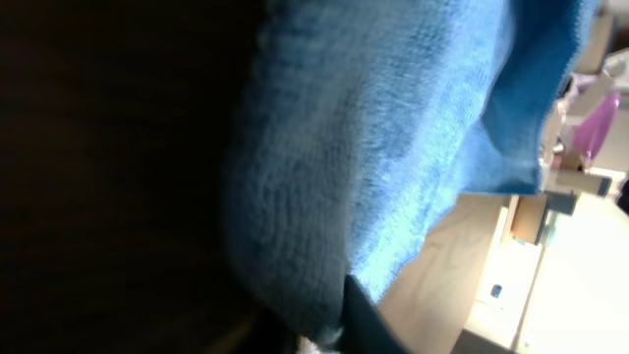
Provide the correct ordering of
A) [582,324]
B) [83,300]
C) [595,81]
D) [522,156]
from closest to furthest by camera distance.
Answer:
1. [83,300]
2. [522,156]
3. [595,81]
4. [582,324]

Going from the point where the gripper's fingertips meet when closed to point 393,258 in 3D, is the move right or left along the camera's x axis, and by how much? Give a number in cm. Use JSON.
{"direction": "right", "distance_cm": 3.5}

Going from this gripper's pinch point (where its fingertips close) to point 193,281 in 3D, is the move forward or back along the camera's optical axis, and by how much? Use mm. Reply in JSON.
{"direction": "back", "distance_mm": 25}

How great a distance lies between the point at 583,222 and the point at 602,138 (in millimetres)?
1680

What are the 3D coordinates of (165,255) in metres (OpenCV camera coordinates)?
(-0.030, 0.015, 0.063)

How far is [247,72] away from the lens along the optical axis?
0.067 m

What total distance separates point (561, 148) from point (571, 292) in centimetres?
213.4

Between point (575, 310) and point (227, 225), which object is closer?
point (227, 225)

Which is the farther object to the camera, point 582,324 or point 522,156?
point 582,324

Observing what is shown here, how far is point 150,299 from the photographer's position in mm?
63

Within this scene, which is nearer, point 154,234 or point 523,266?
point 154,234

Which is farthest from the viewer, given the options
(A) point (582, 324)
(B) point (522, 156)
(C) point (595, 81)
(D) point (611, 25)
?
(A) point (582, 324)

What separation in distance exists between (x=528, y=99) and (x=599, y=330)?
3.632 meters

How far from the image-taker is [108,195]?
0.170ft

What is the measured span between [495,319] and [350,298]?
3686 mm

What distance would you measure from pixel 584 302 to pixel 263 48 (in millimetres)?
3706

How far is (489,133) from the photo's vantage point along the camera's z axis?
21.9 cm

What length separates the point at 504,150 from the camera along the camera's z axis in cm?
22.5

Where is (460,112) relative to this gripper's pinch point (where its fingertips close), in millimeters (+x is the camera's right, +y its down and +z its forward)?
(68, -64, 54)

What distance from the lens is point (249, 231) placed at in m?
0.070

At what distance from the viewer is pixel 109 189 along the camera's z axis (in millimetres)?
52

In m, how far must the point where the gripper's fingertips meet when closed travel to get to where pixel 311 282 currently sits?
0.021

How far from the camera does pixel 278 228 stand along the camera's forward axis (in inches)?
2.84

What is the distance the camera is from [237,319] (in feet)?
0.275

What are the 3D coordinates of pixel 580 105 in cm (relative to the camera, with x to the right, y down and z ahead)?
(83.6, -22.8, 100.3)

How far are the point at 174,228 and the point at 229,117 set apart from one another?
25 millimetres

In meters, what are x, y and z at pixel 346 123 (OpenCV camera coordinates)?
(0.008, -0.014, 0.085)
